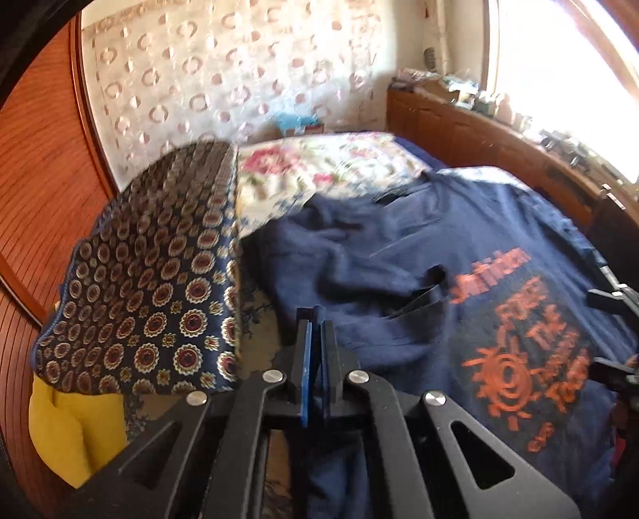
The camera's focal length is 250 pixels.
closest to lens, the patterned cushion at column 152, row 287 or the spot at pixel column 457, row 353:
The patterned cushion at column 152, row 287.
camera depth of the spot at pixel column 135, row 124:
1.214 m.
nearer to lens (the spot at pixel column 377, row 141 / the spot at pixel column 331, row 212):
The spot at pixel column 331, row 212.
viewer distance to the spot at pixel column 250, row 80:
1.371 m.
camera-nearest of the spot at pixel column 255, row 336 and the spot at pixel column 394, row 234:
The spot at pixel column 255, row 336.
